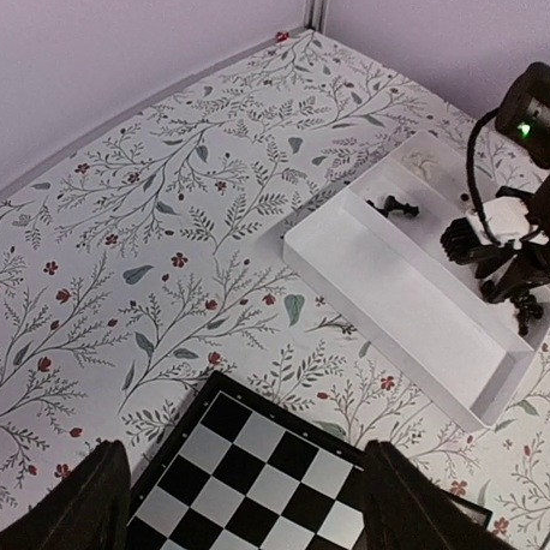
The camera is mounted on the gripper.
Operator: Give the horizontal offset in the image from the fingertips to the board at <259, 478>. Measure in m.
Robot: 0.012 meters to the right
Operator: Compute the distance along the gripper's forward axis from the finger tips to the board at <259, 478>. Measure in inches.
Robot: 4.9 inches
